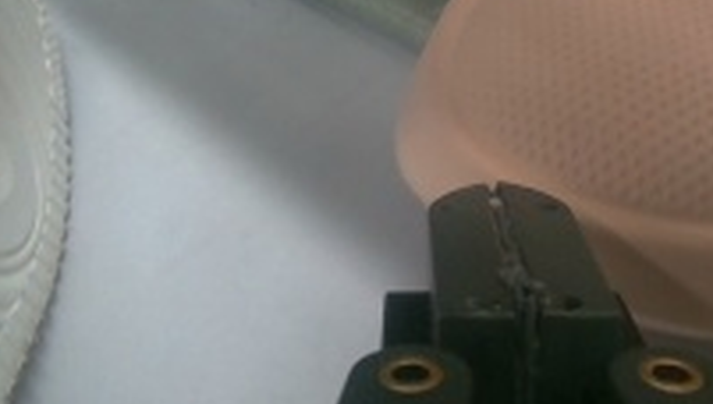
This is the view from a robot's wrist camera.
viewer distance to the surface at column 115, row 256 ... 164 millimeters
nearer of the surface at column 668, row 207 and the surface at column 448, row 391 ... the surface at column 448, row 391
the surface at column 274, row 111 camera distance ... 178 millimeters
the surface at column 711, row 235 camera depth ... 90 millimeters
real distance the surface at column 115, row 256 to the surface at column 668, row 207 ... 114 millimeters
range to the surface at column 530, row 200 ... 98 millimeters
